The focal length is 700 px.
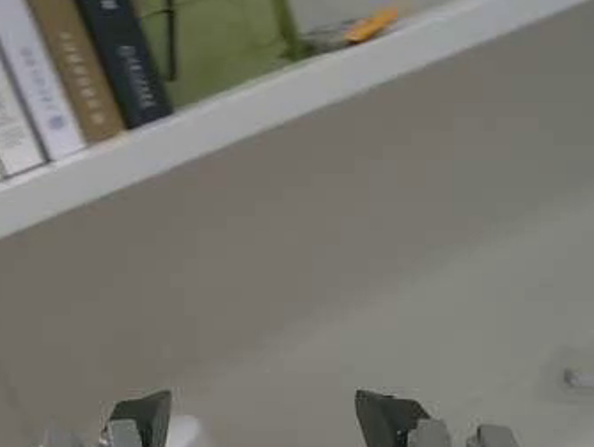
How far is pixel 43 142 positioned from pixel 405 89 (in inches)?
13.50

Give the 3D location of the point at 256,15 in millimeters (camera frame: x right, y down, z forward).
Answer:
(-24, -119, 403)

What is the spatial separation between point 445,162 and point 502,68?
0.093m

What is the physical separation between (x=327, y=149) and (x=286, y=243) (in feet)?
0.269

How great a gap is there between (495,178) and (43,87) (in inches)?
16.73

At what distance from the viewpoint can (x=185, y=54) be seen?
0.395 meters

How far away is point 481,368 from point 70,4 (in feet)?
1.605

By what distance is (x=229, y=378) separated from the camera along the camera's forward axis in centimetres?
56.2

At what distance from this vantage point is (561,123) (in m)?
0.640

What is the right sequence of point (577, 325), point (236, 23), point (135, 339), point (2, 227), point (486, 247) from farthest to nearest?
point (577, 325)
point (486, 247)
point (135, 339)
point (236, 23)
point (2, 227)

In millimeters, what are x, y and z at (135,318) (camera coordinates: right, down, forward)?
(-125, 74, 529)

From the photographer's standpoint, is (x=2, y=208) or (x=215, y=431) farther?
(x=215, y=431)

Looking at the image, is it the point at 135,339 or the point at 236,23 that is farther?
the point at 135,339

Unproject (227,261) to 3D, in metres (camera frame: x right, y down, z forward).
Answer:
(-0.055, 0.030, 0.549)

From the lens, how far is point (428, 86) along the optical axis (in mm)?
590

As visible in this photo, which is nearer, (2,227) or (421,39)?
(2,227)

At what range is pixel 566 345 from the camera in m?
0.676

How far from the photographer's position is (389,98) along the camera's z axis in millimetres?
578

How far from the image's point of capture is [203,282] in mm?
544

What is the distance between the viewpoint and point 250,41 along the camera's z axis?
15.91 inches

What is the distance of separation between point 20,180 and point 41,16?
78 mm

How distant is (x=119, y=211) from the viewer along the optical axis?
0.515m

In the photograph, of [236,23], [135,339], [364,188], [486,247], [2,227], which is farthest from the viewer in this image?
[486,247]
